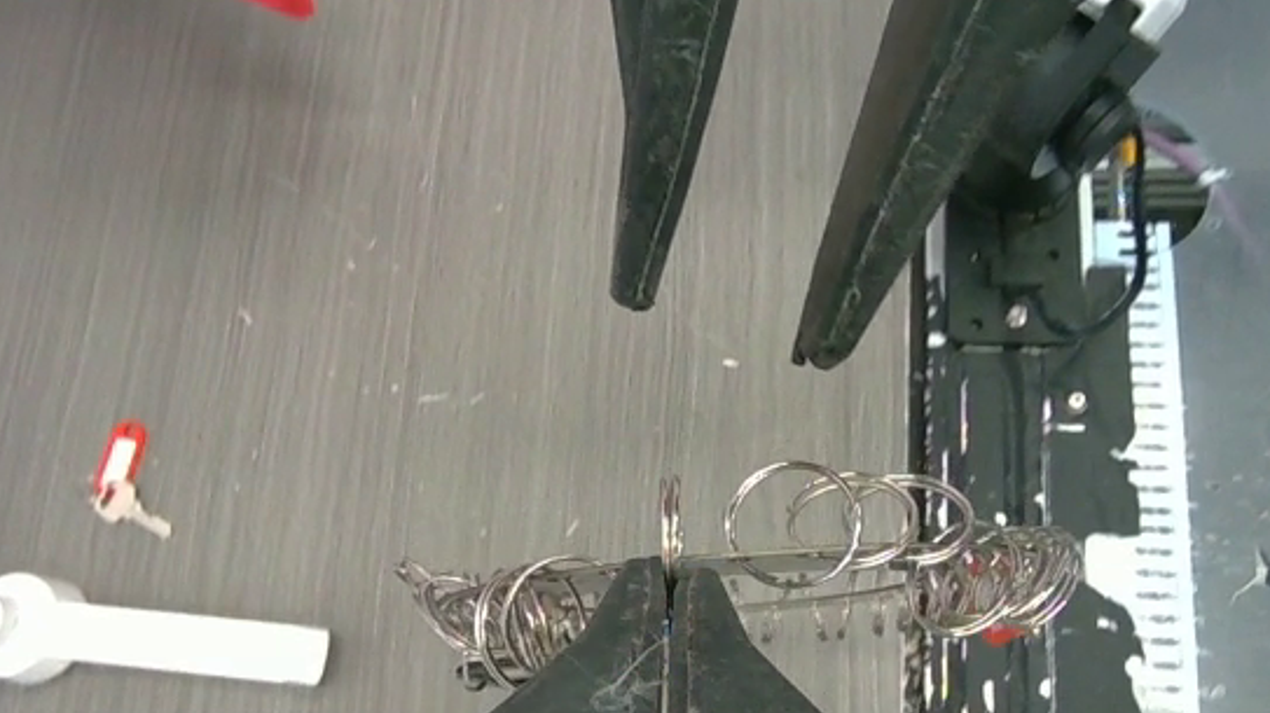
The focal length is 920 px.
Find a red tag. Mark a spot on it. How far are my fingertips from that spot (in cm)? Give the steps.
Where the fingertips would meet: pixel (660, 578), depth ≈ 14.9 cm
Red tag: pixel (120, 464), depth ≈ 53.9 cm
Ahead = object depth - fingertip depth = 53.9 - 14.9 = 39.0 cm
Right of the fingertips ≈ -32.6 cm
Down from the fingertips ≈ -2.3 cm
Total distance = √(ahead² + right² + down²) = √(39.0² + (-32.6)² + (-2.3)²) = 50.9 cm
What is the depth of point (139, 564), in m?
0.525
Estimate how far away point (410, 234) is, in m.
0.552
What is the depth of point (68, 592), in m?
0.515
